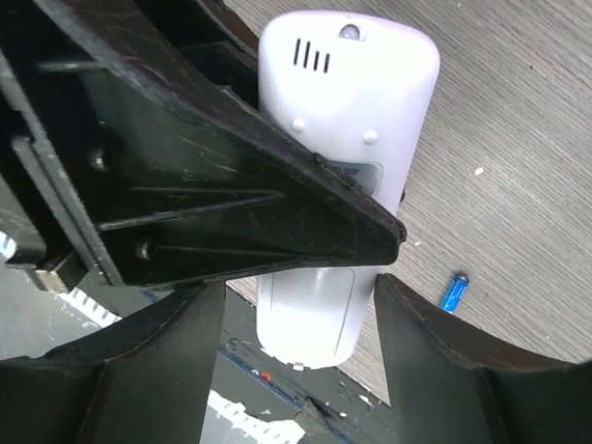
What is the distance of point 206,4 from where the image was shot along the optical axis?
11.2 centimetres

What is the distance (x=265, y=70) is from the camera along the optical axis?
0.329ft

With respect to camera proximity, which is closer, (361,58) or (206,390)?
(361,58)

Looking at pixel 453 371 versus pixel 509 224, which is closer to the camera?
pixel 453 371

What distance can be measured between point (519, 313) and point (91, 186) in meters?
0.283

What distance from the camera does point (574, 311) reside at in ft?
0.879

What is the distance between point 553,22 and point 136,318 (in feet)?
0.809

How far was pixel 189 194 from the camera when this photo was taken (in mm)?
107

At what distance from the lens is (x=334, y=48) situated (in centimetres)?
9.2

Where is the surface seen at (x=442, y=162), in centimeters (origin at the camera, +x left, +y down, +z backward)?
(-9.2, -3.7, -25.3)

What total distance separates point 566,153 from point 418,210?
0.091 m

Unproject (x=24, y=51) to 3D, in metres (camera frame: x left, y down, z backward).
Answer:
(0.053, -0.033, -0.080)

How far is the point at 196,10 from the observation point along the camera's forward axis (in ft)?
0.362

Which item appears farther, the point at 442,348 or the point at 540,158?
the point at 540,158

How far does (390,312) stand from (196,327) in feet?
0.181

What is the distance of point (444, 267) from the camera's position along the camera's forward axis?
0.279 meters

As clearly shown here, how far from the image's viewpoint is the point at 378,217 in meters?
0.106

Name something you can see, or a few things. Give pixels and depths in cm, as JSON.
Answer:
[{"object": "remote control", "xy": [348, 105], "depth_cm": 9.6}, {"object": "blue battery", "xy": [453, 290], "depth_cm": 27.6}]
